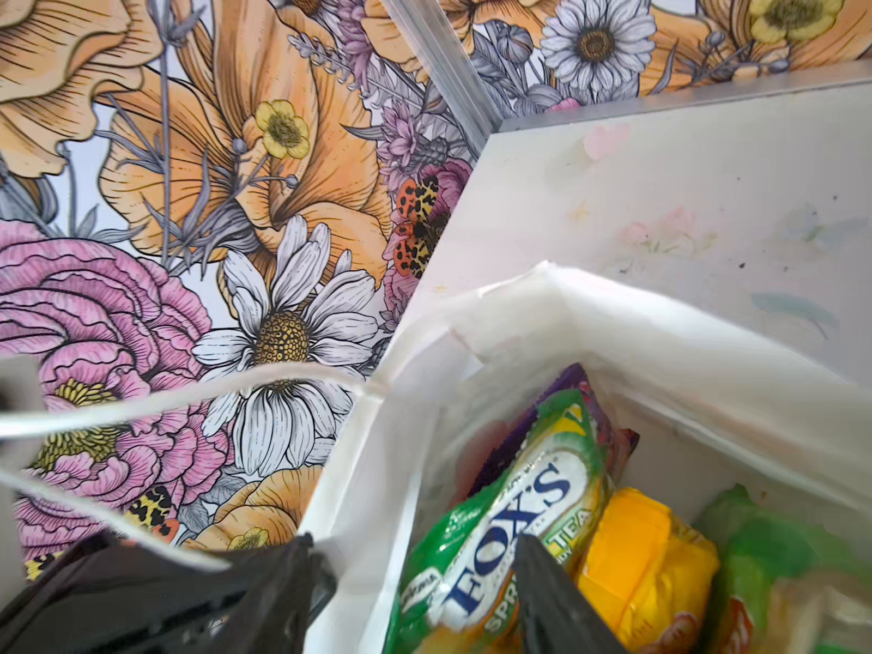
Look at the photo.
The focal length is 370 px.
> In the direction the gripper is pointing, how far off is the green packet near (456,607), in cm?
2.5 centimeters
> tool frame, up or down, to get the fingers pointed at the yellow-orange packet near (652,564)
Down
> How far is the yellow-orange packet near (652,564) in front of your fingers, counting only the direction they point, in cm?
3.0 centimeters
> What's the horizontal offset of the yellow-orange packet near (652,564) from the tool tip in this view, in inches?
Right 3.8 inches
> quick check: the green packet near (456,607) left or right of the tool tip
Right
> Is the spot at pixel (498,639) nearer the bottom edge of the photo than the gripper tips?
Yes
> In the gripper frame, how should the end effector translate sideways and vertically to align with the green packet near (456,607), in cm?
Right 1.9 centimeters, then down 6.5 centimeters
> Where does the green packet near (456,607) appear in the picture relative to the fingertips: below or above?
Below
